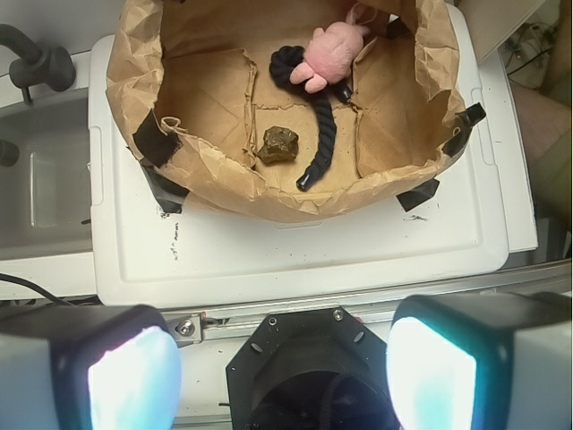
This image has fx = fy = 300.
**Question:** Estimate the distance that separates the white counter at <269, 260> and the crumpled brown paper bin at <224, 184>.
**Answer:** 0.131 m

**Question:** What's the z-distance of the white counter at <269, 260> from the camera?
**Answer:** 0.286 m

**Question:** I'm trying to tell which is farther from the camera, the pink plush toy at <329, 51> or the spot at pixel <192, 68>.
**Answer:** the spot at pixel <192, 68>

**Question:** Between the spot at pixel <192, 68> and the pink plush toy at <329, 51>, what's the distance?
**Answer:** 0.142 m

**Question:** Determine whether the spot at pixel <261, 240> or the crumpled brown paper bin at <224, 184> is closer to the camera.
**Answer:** the crumpled brown paper bin at <224, 184>

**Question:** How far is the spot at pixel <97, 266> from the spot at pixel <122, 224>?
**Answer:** 0.049 m

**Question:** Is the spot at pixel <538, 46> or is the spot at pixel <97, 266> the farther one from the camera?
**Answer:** the spot at pixel <538, 46>

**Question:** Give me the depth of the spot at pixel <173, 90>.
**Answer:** 0.300 m

